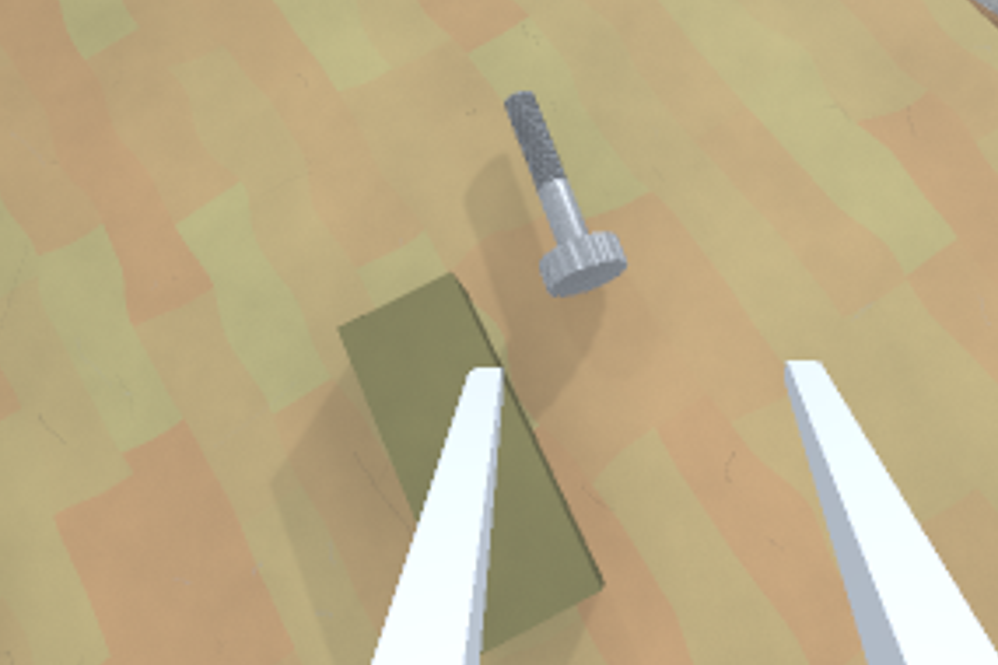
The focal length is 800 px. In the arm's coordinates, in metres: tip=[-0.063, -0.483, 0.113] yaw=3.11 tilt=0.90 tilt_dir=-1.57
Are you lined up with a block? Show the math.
Block: pixel (414, 418)
Where the gripper would land if lowered straight down: (638, 437)
Offset right in the image ≈ -0.069 m
Offset up in the image ≈ 0.005 m
Image right, in the arm's axes = (cos(yaw), sin(yaw)) = (cos(3.11), sin(3.11)) = (-1.000, 0.032)
Image up, in the arm's axes = (-sin(yaw), cos(yaw)) = (-0.032, -1.000)
Move = offset right * image right + offset up * image up = -0.069 * (-1.000, 0.032) + 0.005 * (-0.032, -1.000) = (0.069, -0.007) m
New position = tip + move = (-0.063, -0.483) + (0.069, -0.007) = (0.006, -0.490) m
Length of the move = sqrt(0.069^2 + (-0.007)^2) = 0.069 m
Lined up (within 0.02 m)? 0.069 >= 0.02, so no
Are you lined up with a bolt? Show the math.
Bolt: pixel (576, 250)
Where the gripper would land if lowered straight down: (638, 437)
Offset right in the image ≈ -0.018 m
Offset up in the image ≈ 0.057 m
Image right, in the arm's axes = (cos(yaw), sin(yaw)) = (cos(3.11), sin(3.11)) = (-1.000, 0.032)
Image up, in the arm's axes = (-sin(yaw), cos(yaw)) = (-0.032, -1.000)
Move = offset right * image right + offset up * image up = -0.018 * (-1.000, 0.032) + 0.057 * (-0.032, -1.000) = (0.016, -0.058) m
New position = tip + move = (-0.063, -0.483) + (0.016, -0.058) = (-0.047, -0.541) m
Length of the move = sqrt(0.016^2 + (-0.058)^2) = 0.060 m
Lined up (within 0.02 m)? 0.060 >= 0.02, so no
